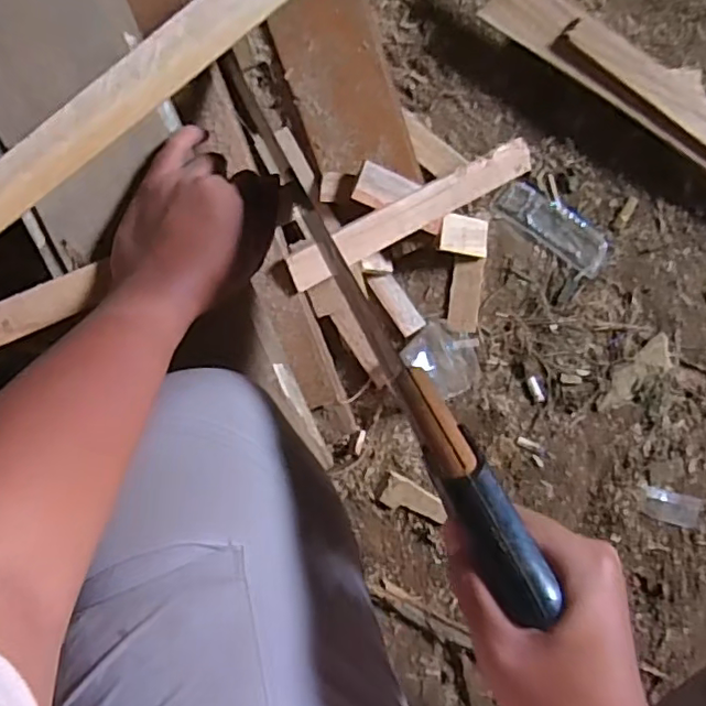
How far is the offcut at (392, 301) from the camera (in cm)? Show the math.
Edges: (373, 274), (415, 334)
Actual size ≈ 7.7 cm
Size in pixels = √((415 - 373)² + (334 - 274)²) = 73 px
Focal length ≈ 620 px
Distance = focal length · actual size / size in pixels = 620 · 7.7 / 73 = 65.4 cm
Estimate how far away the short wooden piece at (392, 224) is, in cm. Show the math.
Edges: (290, 274), (531, 155)
Actual size ≈ 25.9 cm
Size in pixels = √((531 - 290)² + (274 - 155)²) = 269 px
Distance = focal length · actual size / size in pixels = 620 · 25.9 / 269 = 59.7 cm
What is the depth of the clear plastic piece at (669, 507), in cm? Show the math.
Edges: (641, 499), (701, 516)
Actual size ≈ 6.7 cm
Size in pixels = √((701 - 641)² + (516 - 499)²) = 62 px
Distance = focal length · actual size / size in pixels = 620 · 6.7 / 62 = 67.0 cm
